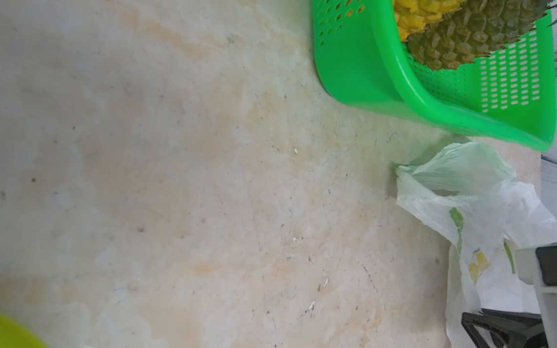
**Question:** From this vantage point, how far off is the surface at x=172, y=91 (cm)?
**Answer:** Roughly 20.2 centimeters.

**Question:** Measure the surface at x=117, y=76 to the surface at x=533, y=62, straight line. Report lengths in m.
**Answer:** That's roughly 0.460 meters.

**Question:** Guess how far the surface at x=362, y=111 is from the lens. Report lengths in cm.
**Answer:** The surface at x=362, y=111 sits about 30.1 centimeters away.

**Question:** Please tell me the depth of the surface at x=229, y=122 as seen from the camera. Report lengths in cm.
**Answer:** The depth is 22.2 centimeters.

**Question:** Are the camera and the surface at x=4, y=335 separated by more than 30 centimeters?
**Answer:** no

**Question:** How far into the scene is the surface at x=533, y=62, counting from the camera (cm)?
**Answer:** Approximately 38.5 centimeters.

